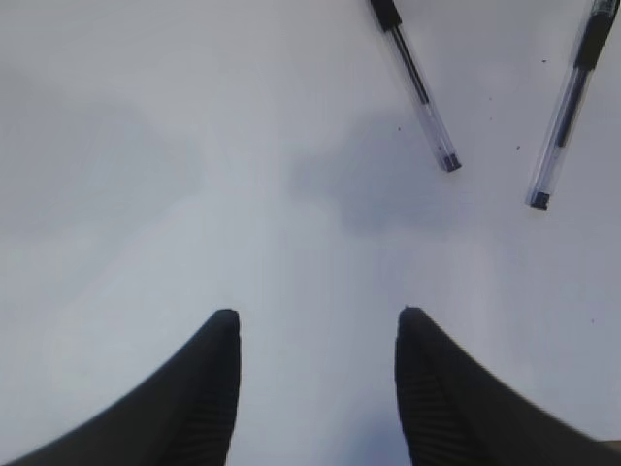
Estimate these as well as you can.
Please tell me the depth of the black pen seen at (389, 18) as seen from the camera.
25.6 cm
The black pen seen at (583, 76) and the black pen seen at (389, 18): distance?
11.7 cm
